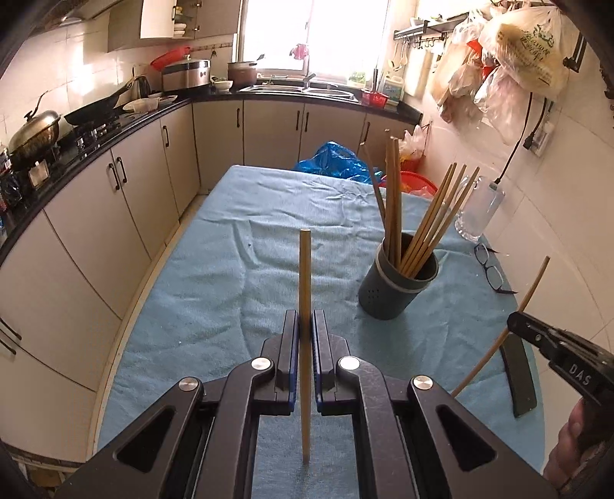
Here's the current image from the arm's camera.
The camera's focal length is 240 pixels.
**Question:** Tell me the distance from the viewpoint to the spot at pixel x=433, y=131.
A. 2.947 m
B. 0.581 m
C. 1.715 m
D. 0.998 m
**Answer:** D.

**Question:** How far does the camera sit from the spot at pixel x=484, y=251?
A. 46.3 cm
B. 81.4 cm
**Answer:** A.

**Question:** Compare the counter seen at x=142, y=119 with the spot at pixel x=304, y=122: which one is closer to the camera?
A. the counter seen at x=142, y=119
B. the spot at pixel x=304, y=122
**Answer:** A.

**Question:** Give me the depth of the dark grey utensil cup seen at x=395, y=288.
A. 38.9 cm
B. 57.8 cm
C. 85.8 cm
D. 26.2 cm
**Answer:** D.

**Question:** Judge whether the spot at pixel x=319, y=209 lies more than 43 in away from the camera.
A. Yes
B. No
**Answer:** B.

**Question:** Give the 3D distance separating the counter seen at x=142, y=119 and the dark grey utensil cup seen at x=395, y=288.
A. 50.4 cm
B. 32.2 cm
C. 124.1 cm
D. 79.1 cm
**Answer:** C.

